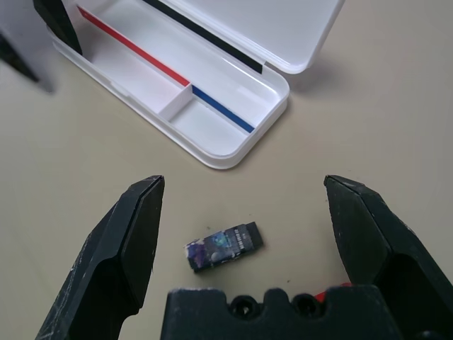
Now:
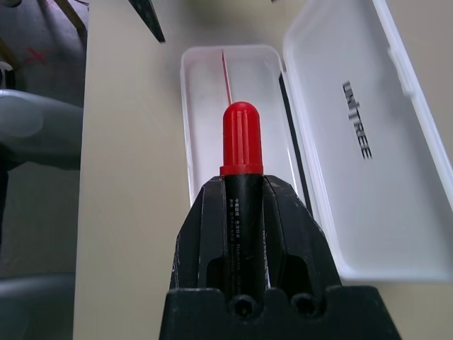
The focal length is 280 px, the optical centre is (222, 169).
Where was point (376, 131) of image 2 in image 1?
out of view
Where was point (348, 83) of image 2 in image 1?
out of view
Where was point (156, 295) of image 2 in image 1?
[49, 230]
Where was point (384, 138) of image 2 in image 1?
out of view
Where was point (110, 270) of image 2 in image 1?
out of view
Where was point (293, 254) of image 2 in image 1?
on the gripper
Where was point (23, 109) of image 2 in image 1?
out of view
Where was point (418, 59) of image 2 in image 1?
out of view
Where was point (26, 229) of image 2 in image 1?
out of view
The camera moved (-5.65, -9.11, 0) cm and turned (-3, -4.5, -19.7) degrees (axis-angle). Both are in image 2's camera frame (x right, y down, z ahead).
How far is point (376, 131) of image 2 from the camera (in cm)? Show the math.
Same point in image 1: out of view, so can't triangulate
Depth by eye ≈ 16.0 cm
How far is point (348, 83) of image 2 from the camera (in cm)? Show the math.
Same point in image 1: out of view, so can't triangulate
Depth by eye ≈ 18.1 cm
